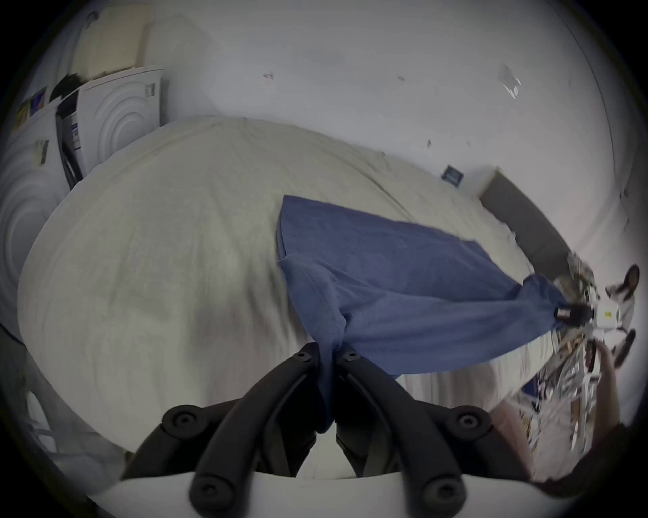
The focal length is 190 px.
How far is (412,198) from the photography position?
0.589 meters

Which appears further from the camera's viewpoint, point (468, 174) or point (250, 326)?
point (468, 174)

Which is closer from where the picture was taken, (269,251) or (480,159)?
(269,251)

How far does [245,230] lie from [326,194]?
0.213 meters

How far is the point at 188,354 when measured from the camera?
0.548 feet

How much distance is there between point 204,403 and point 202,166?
48.5cm

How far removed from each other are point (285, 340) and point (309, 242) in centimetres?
14.8

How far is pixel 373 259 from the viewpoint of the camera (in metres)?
0.298

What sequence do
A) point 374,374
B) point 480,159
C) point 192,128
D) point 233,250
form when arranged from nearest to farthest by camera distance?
point 374,374 → point 233,250 → point 192,128 → point 480,159

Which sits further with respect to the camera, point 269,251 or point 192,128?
point 192,128

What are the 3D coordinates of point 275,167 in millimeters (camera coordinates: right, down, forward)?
(-125, -237, 449)

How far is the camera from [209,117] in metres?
0.687

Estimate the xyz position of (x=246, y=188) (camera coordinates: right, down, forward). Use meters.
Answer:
(-0.163, -0.150, 0.366)

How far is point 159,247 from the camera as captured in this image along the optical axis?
0.228 meters

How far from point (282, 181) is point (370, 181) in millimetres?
280

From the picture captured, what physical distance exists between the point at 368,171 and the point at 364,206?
0.245 metres

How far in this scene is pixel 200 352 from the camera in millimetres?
175

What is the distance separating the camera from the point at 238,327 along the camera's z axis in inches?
8.16

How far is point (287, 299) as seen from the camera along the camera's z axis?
249mm

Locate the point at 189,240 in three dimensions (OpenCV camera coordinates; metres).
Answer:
(-0.212, -0.030, 0.253)

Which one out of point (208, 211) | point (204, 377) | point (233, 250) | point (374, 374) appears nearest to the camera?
point (374, 374)

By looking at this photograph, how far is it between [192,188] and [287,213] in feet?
0.716

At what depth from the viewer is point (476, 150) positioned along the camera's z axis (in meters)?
0.895
